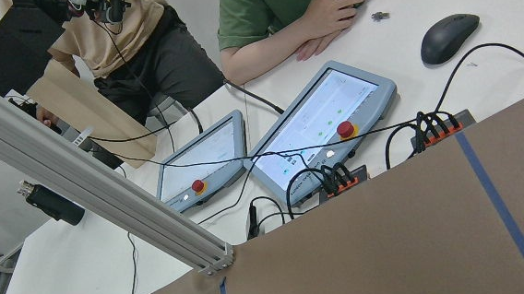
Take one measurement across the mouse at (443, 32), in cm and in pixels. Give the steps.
Real size ≈ 6.0 cm
Edge pixels: (435, 24), (459, 47)
Size in the image = √((459 - 435)² + (47 - 24)²) = 33 px
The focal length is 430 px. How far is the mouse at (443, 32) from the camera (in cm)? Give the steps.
Distance from the camera = focal length × real size / size in the image = 430 × 6.0 / 33 = 78.2 cm
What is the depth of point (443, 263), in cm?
47.2
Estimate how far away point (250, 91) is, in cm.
114.8
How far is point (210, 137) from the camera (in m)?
1.11
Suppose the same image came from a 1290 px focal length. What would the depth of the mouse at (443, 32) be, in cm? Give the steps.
Distance from the camera = focal length × real size / size in the image = 1290 × 6.0 / 33 = 234.5 cm
